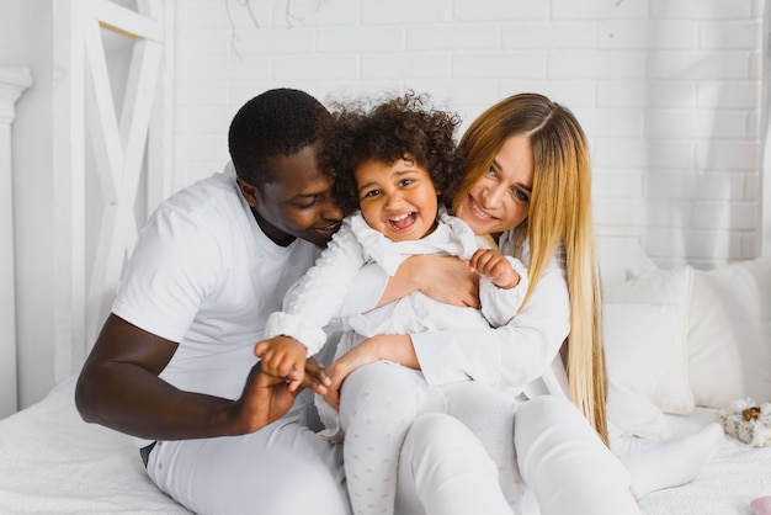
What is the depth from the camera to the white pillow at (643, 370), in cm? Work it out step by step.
Opposite edges: (641, 303), (635, 436)
True span across the view ≈ 34.5 cm
Span in the image = √((641 - 635)² + (436 - 303)²) = 133 px
Focal length ≈ 810 px
Distance from the camera = focal length · true span / span in the image = 810 · 34.5 / 133 = 210.1 cm
